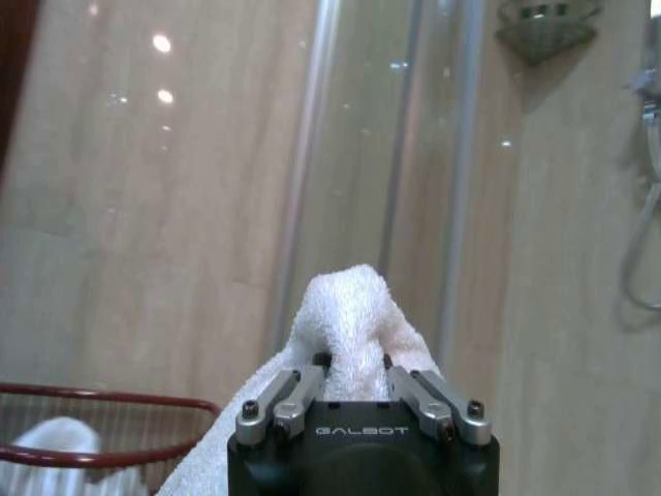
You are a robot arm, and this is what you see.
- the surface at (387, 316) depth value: 0.225 m
